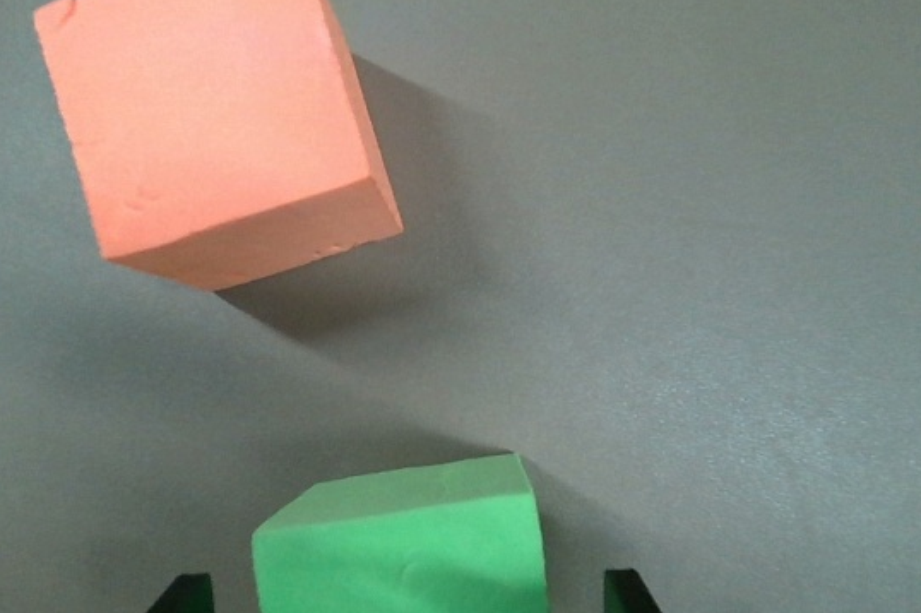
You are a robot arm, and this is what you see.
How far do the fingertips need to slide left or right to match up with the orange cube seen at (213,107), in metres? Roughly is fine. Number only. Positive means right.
-0.04
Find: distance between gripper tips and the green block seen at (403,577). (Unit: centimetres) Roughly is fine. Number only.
3
